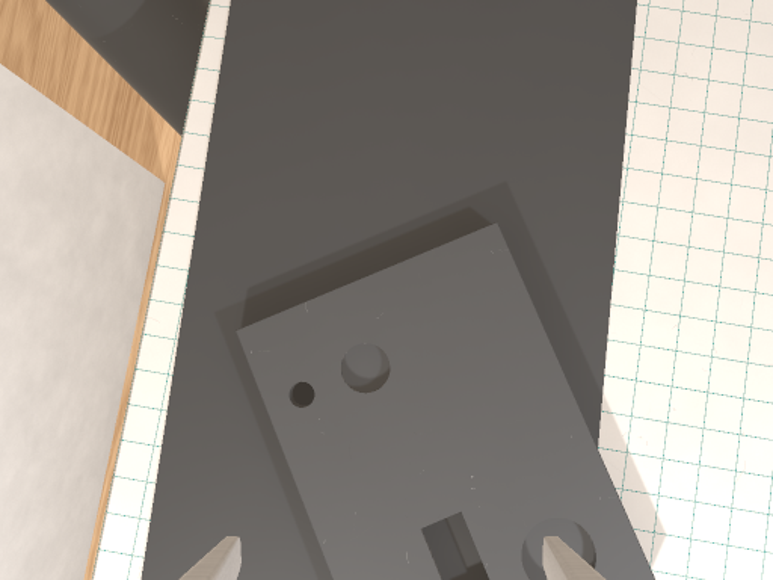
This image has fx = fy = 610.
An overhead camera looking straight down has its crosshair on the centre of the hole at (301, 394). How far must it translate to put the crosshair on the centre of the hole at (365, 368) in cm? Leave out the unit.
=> 3.3
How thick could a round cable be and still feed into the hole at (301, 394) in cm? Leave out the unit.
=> 1.2
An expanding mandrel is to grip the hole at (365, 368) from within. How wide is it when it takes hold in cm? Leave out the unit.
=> 2.4
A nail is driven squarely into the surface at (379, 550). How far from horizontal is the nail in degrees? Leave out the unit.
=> 90
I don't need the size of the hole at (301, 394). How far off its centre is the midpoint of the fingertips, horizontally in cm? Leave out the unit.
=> 5.2
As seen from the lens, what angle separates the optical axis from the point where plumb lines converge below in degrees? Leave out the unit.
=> 6
